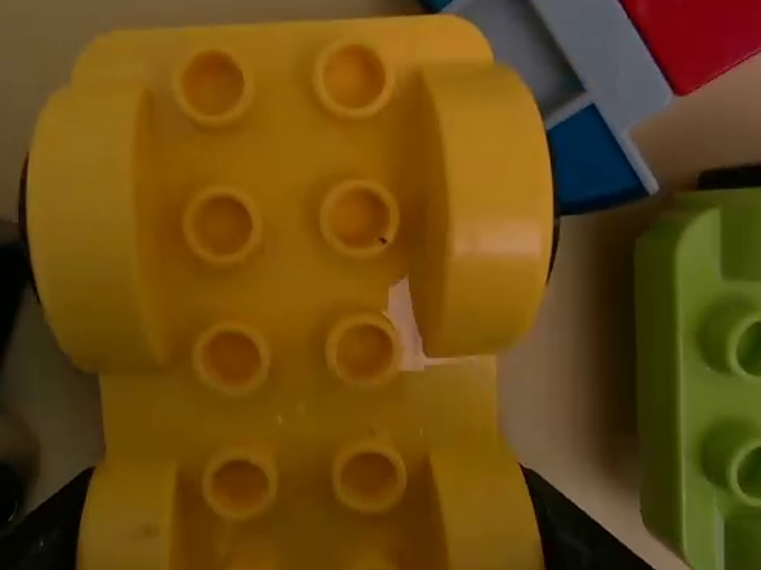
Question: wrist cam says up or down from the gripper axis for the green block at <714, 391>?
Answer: up

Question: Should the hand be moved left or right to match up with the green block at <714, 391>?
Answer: right

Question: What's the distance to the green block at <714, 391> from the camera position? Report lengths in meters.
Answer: 0.076

